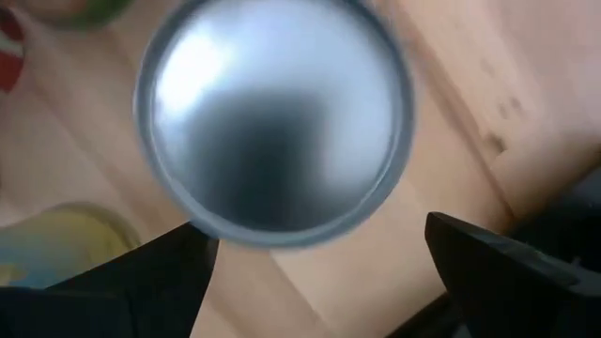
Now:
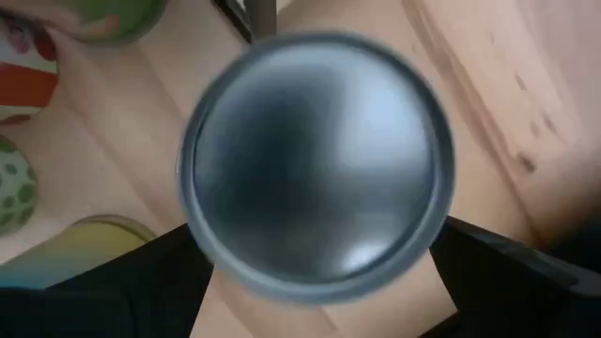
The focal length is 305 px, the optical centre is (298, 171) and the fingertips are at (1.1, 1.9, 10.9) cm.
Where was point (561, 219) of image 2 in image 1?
[532, 196]
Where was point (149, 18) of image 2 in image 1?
[119, 2]
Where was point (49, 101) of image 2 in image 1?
[14, 87]
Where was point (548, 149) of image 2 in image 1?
[516, 130]
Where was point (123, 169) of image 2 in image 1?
[94, 156]
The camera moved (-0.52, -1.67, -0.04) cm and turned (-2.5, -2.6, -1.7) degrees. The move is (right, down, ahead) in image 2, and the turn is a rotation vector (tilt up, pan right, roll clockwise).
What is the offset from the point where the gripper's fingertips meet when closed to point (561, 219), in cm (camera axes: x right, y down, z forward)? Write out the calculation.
In image 1: (532, 196)
Lens distortion: small
Corrected for the turn = (532, 196) rotated by (2.5, 2.6, 1.7) degrees = (553, 191)
Disparity in y = 191 - 219 = -28 px
Pixels from centre = 191 - 171 = 20 px
Depth = (focal length * move down - pixels from centre * move ahead) / disparity = (305 * (-1.67) - 20 * (-0.04)) / (-28) = (-509.35 - (-0.8)) / (-28) = -508.55 / (-28) = 18.2 cm
Right of the camera: about 15.9 cm
Down from the camera: about 2.9 cm
From the fingertips = (right, down, depth) - fingertips = (15.9, 2.9, 18.2) - (1.1, 1.9, 10.9) = (14.8, 1.0, 7.3) cm
Would closing now pinch that exact spot? no
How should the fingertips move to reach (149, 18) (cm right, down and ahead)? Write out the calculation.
In image 1: (119, 2)
Lens distortion: small
Corrected for the turn = (119, 2) rotated by (2.5, 2.6, 1.7) degrees = (138, -16)
Disparity in y = -16 - 18 = -34 px
Pixels from centre = -16 - 171 = -187 px
Depth = (focal length * move down - pixels from centre * move ahead) / disparity = (305 * (-1.67) - (-187) * (-0.04)) / (-34) = (-509.35 - 7.48) / (-34) = -516.83 / (-34) = 15.2 cm
Right of the camera = (x - centre x) * depth / focal length = (149 - 298) * 15.2 / 305 = -7.4 cm
Down from the camera = (y - centre y) * depth / focal length = (18 - 171) * 15.2 / 305 = -7.6 cm
From the fingertips = (right, down, depth) - fingertips = (-7.4, -7.6, 15.2) - (1.1, 1.9, 10.9) = (-8.5, -9.5, 4.3) cm
Would closing now pinch that exact spot? no
